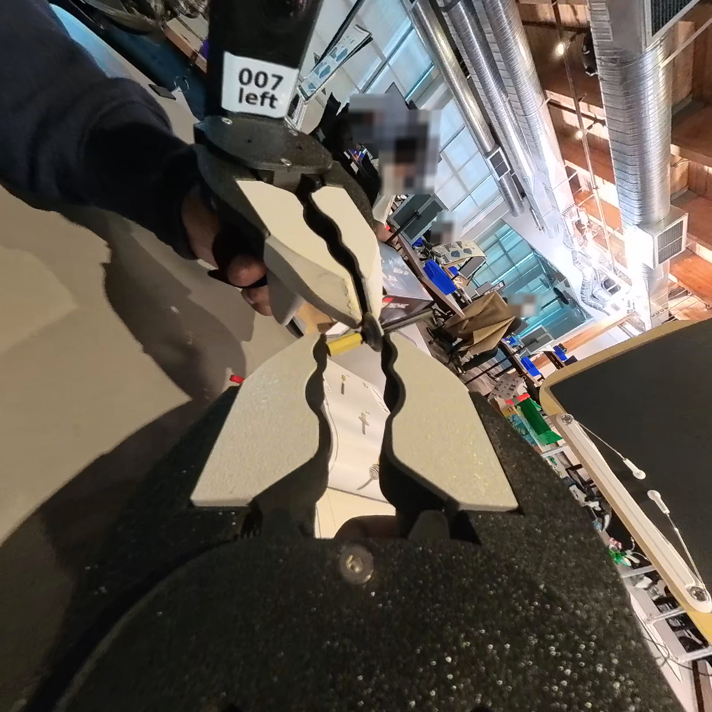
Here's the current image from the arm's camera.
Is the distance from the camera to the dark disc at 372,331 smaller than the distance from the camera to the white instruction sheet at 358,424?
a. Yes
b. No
a.

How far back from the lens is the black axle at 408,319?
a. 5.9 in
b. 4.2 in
a.

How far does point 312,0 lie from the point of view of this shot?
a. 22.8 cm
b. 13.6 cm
b.

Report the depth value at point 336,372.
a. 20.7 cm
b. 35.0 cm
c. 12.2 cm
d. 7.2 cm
b.

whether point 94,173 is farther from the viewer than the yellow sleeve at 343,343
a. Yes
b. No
a.

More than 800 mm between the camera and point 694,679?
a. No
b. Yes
b.

